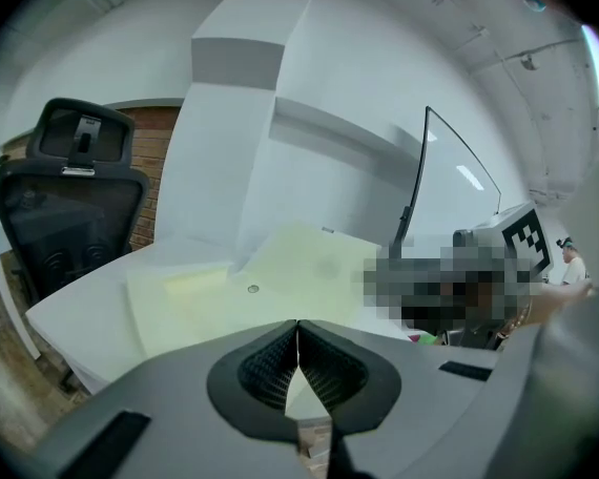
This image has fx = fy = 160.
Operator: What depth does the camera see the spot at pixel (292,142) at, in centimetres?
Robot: The distance between the lens and the spot at pixel (292,142) is 77.3 centimetres.
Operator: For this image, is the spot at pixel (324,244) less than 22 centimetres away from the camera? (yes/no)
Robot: No
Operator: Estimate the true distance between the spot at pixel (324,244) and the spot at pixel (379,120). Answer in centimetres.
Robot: The Euclidean distance from the spot at pixel (324,244) to the spot at pixel (379,120) measures 76.1 centimetres.
